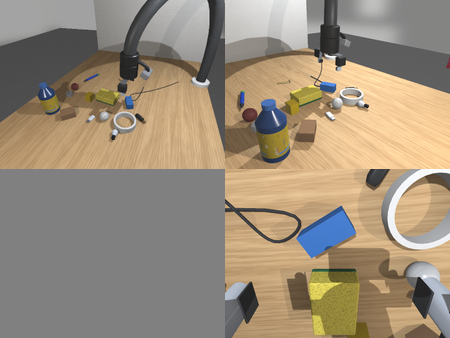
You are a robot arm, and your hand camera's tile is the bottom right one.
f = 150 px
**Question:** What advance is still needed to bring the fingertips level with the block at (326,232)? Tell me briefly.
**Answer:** 83 mm in the pointing direction.

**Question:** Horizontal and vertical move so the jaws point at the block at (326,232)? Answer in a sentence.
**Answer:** I'd say 8 mm to the left and 10 mm up.

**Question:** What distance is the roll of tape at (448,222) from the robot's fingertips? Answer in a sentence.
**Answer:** It's 172 mm.

